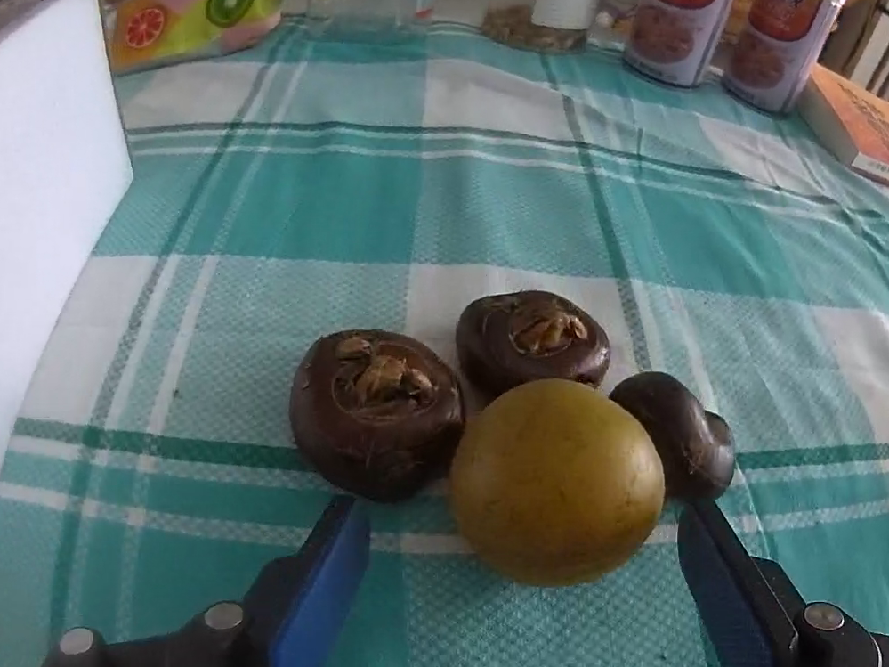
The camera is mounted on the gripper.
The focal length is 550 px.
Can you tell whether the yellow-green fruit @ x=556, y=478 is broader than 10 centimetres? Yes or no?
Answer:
No.
